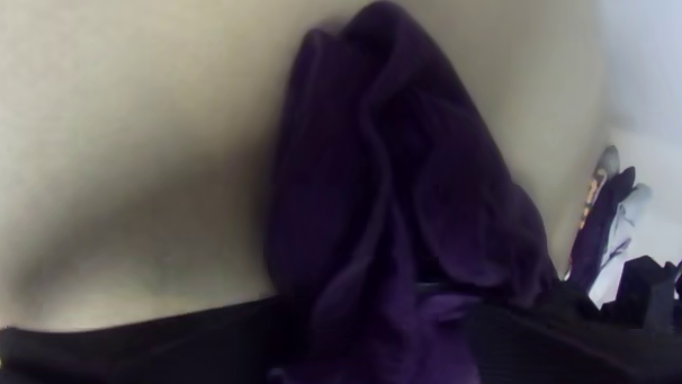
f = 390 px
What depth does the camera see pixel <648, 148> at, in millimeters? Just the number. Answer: 944
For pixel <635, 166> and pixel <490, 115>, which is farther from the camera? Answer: pixel <635, 166>
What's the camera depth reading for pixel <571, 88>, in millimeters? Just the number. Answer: 298
